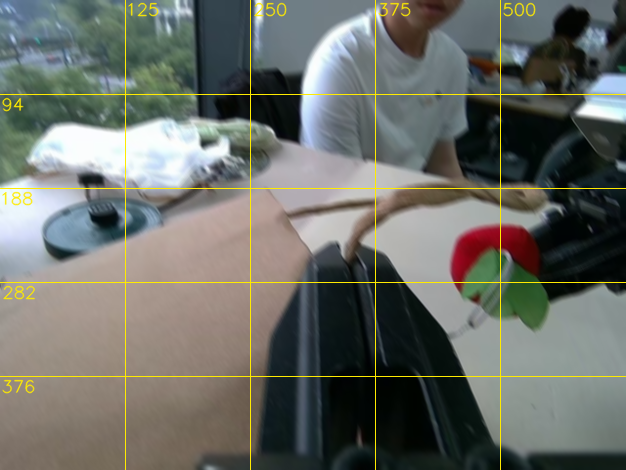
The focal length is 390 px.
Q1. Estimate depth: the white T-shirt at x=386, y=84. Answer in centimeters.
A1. Approx. 85.5 cm.

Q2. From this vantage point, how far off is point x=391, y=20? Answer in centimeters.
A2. Approx. 81.7 cm.

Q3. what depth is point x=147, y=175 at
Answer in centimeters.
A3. Approx. 49.8 cm.

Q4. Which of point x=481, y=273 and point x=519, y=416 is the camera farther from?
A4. Point x=519, y=416.

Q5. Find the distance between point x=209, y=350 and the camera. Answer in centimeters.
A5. Approx. 9.9 cm.

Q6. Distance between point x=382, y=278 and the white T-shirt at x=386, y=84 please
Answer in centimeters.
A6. Approx. 87.1 cm.

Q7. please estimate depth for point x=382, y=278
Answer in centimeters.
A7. Approx. 7.5 cm.

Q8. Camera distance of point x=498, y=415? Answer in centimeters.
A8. Approx. 26.9 cm.

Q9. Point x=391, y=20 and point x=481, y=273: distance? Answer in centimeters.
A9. Approx. 82.1 cm.

